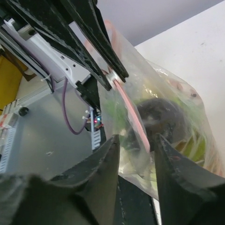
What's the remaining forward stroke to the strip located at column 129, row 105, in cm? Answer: 1.9 cm.
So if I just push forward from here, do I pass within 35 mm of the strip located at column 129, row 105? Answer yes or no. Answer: Yes.
